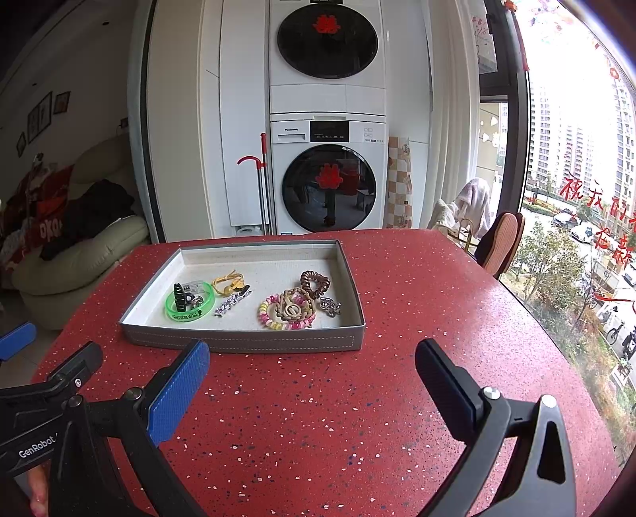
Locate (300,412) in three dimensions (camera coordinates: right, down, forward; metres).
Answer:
(-0.010, 0.123, 0.189)

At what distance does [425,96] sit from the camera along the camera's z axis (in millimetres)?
1081

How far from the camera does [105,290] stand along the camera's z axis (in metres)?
0.35

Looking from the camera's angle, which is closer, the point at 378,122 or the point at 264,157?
the point at 264,157

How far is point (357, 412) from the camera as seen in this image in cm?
18.7

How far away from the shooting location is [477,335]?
25.1 cm

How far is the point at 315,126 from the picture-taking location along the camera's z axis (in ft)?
3.46

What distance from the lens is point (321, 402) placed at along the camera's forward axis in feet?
0.65

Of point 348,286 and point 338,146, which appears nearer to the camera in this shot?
point 348,286

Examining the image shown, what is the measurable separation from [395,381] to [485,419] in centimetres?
17.5

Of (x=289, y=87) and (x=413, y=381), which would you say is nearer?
(x=413, y=381)

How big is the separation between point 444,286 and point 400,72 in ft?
4.57

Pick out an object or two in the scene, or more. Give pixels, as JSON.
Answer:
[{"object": "window", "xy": [576, 159]}]

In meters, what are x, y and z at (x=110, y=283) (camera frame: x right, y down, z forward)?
(-0.409, 0.024, 0.374)

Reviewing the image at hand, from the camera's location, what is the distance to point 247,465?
142mm

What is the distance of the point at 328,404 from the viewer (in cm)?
19.6

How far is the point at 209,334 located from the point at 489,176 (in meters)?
1.48

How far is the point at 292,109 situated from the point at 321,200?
0.51m
